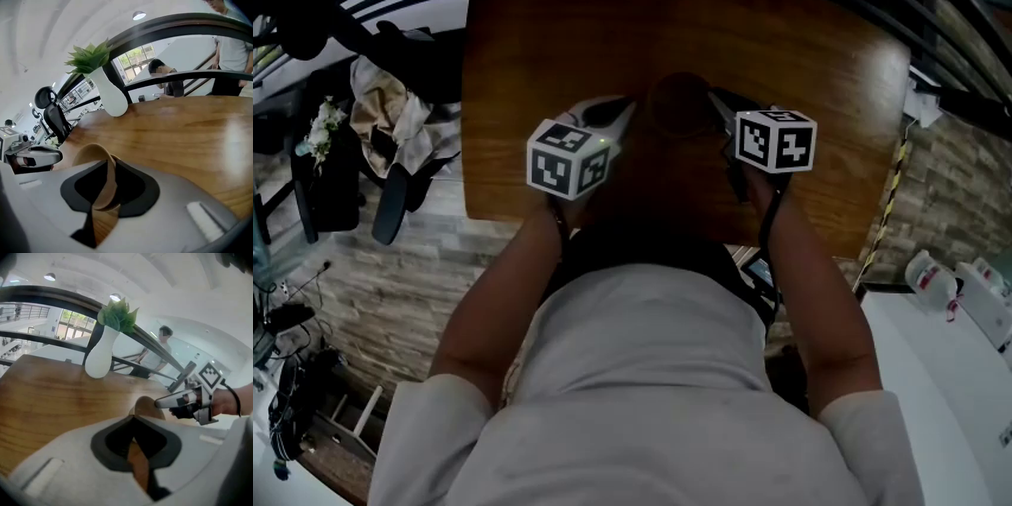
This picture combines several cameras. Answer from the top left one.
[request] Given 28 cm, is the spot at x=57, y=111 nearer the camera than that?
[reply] No
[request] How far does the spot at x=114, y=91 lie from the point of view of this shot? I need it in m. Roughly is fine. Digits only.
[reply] 0.26
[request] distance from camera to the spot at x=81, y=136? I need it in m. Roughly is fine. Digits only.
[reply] 0.35
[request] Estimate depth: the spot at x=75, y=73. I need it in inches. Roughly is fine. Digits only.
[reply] 7
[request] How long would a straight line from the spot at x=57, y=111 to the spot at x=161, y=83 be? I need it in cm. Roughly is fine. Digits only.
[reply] 98
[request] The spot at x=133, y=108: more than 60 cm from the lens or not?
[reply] No
